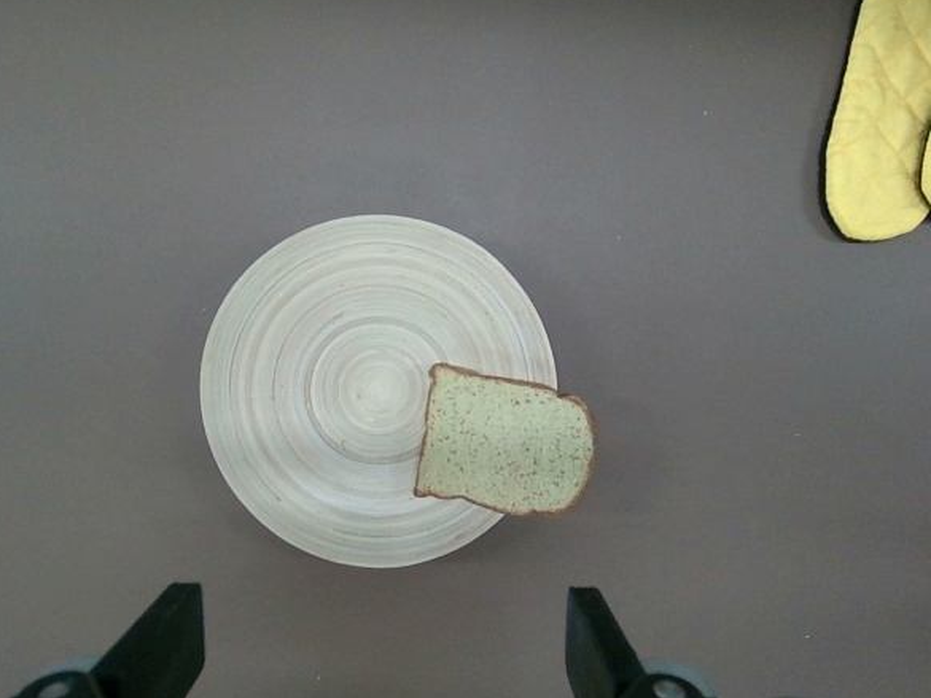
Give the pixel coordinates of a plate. (x=327, y=391)
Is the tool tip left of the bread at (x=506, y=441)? Yes.
